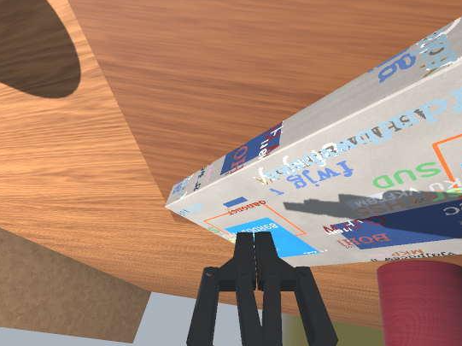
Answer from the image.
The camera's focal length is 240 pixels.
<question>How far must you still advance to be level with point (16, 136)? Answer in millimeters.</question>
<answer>About 88 millimeters, forward only.</answer>
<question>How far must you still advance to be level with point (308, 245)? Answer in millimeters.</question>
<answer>About 42 millimeters, forward only.</answer>
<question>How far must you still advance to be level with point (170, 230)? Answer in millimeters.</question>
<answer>About 127 millimeters, forward only.</answer>
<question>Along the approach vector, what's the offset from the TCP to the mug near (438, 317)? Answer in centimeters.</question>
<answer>Close to 0.8 centimeters.</answer>
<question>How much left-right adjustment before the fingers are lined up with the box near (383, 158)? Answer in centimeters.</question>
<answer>I'd say 5.8 centimeters right.</answer>
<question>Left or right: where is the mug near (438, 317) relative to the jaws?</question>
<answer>The answer is right.</answer>
